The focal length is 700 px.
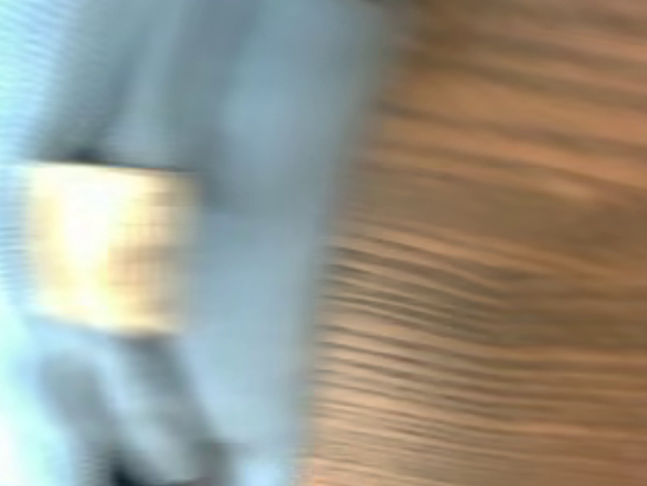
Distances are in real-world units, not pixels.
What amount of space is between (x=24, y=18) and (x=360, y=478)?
0.440ft

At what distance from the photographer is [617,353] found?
0.162 m

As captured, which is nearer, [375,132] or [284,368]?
[375,132]

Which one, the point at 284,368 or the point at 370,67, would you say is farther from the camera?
the point at 284,368

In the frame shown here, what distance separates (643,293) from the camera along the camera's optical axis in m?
0.155

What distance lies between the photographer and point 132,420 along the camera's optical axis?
171 millimetres

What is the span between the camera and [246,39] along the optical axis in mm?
138

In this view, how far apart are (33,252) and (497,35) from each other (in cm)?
10.9

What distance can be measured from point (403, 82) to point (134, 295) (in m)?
0.075

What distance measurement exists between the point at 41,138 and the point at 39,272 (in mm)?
32

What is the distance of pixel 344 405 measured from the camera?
171mm

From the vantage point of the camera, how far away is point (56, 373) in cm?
17.0

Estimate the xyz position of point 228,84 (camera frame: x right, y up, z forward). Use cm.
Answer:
(-2.0, 3.2, 14.2)

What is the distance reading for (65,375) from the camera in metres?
0.170

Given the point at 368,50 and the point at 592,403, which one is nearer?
the point at 368,50

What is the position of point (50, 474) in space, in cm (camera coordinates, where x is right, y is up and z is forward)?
(-7.6, -6.5, 18.4)

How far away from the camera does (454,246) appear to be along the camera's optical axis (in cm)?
15.3

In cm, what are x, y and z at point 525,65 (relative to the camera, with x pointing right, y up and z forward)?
(3.7, 3.3, 13.8)

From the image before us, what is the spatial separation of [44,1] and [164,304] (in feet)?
0.229

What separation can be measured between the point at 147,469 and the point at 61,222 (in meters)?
0.070

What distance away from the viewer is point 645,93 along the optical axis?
0.457 ft
